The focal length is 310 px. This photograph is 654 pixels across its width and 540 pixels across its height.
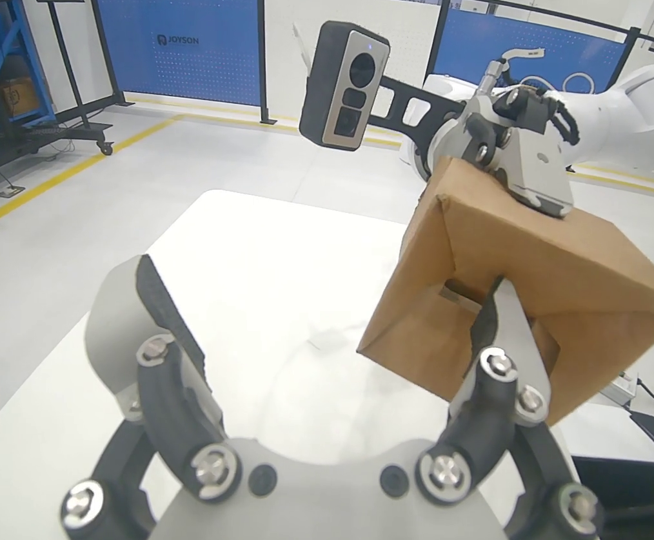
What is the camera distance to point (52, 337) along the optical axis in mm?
1035

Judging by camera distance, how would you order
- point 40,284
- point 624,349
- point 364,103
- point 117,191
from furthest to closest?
point 117,191, point 40,284, point 364,103, point 624,349

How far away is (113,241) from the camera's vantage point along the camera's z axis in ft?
4.741

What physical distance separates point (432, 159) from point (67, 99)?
344.9 cm

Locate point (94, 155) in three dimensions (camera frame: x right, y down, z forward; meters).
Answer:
(-1.645, -0.811, 2.120)

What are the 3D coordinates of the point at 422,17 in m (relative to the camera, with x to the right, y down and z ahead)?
(0.736, -1.959, 2.256)

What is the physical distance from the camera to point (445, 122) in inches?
9.14

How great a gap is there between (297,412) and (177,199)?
1.761 meters

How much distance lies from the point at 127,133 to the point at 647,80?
10.125 feet

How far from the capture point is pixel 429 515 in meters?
0.054

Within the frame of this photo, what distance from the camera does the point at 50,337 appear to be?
3.391 feet

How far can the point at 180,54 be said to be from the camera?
106.68 inches

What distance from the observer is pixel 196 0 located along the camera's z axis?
7.936 feet

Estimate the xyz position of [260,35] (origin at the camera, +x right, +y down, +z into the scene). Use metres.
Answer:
(-0.562, -1.984, 2.517)

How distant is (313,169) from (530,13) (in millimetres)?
2154

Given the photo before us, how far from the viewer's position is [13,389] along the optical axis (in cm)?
88.3

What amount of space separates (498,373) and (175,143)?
2841mm

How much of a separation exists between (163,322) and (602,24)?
3.410 m

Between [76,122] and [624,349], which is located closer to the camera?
[624,349]

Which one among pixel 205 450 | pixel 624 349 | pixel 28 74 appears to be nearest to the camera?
pixel 205 450

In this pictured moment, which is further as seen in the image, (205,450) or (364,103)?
(364,103)

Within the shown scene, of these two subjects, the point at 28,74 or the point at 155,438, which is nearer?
the point at 155,438

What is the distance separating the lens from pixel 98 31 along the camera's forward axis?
2.642 m
